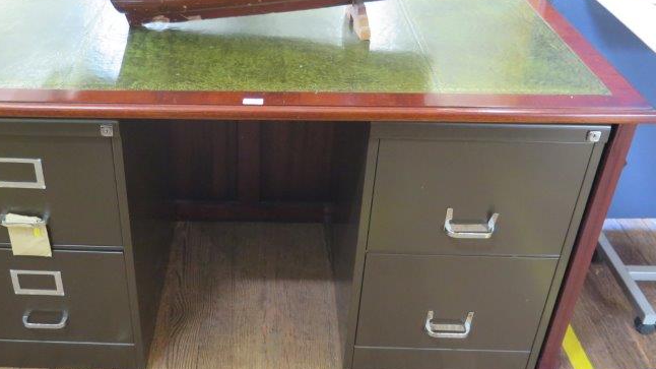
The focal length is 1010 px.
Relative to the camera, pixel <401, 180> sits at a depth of 2.16 meters.
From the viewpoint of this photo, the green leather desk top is 2.26 meters away.
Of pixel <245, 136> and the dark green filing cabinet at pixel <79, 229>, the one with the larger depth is pixel <245, 136>.
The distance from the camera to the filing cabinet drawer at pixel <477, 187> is 2.17 meters.
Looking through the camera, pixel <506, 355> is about 2.40 meters away.
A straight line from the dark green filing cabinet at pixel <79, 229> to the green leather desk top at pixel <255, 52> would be 0.55 meters long.
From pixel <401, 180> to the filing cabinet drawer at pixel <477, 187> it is 0.16 meters.
